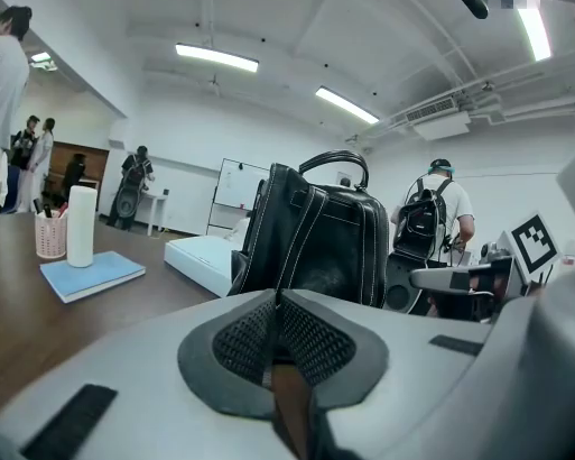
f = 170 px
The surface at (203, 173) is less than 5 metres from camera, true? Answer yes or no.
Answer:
Yes.
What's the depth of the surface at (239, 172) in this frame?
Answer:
About 3.1 metres.
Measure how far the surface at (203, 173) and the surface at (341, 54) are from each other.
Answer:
About 3.3 metres.
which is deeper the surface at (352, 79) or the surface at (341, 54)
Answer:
The surface at (352, 79).
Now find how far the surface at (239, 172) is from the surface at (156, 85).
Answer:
About 2.8 metres.
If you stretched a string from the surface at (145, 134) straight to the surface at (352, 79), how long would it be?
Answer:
About 4.2 metres.
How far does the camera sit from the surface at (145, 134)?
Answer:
About 2.5 metres.
